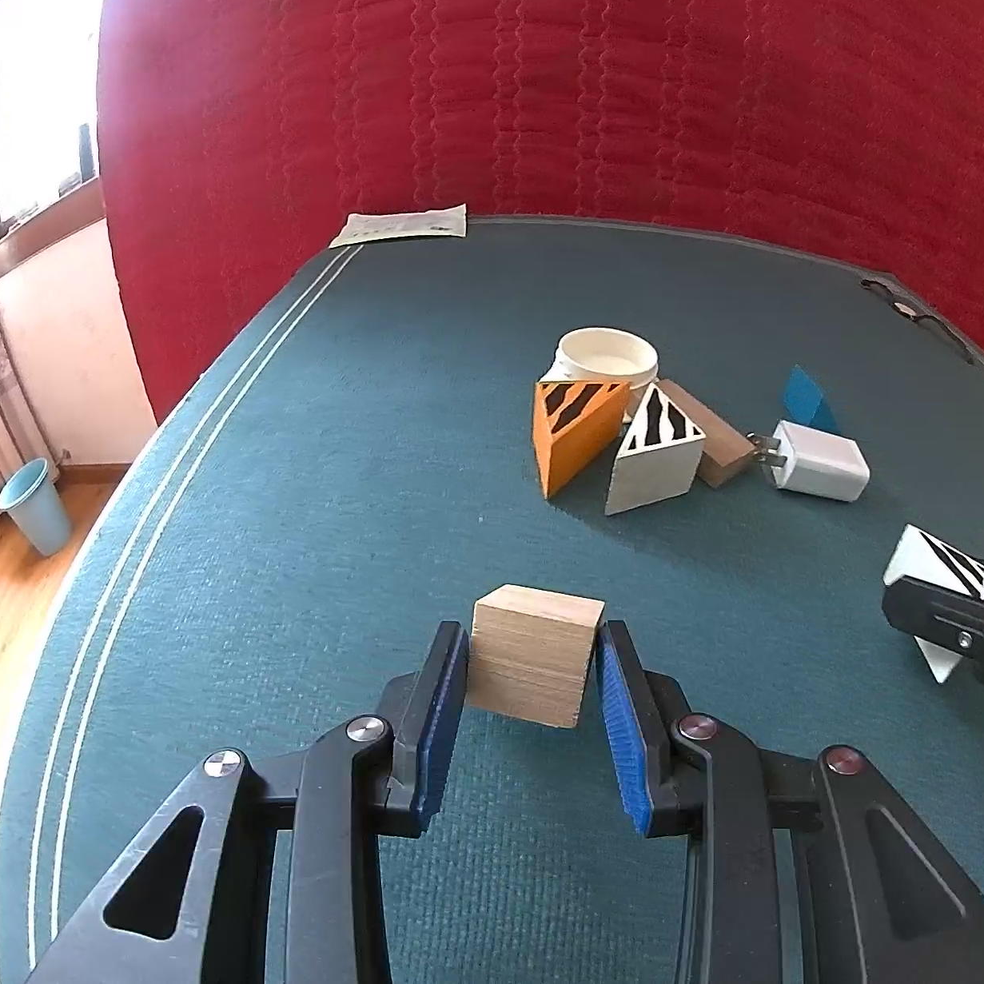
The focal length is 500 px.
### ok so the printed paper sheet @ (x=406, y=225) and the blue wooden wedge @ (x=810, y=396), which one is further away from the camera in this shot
the printed paper sheet

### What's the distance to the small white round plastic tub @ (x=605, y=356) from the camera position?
24.2 cm

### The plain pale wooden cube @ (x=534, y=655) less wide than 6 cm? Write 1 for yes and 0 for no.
1

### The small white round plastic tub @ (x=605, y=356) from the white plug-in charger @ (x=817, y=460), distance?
11.6 cm

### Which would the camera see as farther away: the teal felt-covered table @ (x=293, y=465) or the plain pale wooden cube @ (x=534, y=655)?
the teal felt-covered table

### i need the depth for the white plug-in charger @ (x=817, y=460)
19.1 cm

